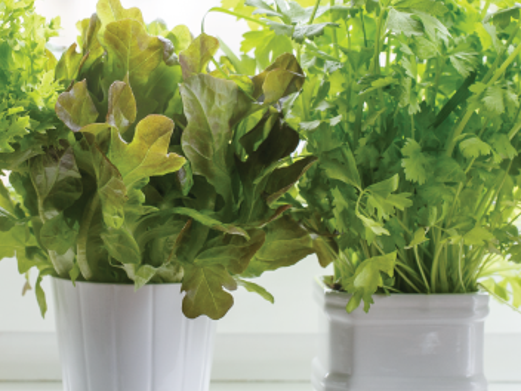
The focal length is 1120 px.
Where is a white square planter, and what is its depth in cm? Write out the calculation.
Position in the image: (403, 357)
Opposite edges: (313, 363), (483, 353)
Apparent size = sqrt((483 - 313)^2 + (363 - 353)^2) = 170 px
Actual size ≈ 12.2 cm
Distance = focal length * actual size / apparent size = 1120 * 12.2 / 170 = 80.4 cm
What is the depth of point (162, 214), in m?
0.750
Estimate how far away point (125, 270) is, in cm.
76.6
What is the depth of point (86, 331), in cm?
77.6
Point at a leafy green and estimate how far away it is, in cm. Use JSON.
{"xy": [431, 94], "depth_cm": 76.8}
